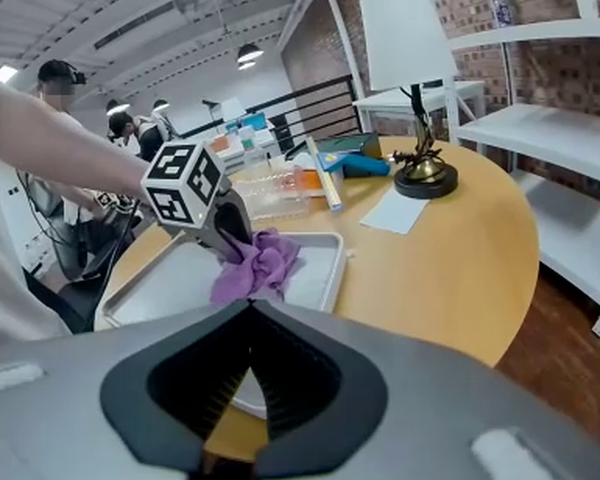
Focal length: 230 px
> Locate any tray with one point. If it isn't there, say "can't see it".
(156,285)
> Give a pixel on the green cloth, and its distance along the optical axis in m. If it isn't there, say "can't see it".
can't see it
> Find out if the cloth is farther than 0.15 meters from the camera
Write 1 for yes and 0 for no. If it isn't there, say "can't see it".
1
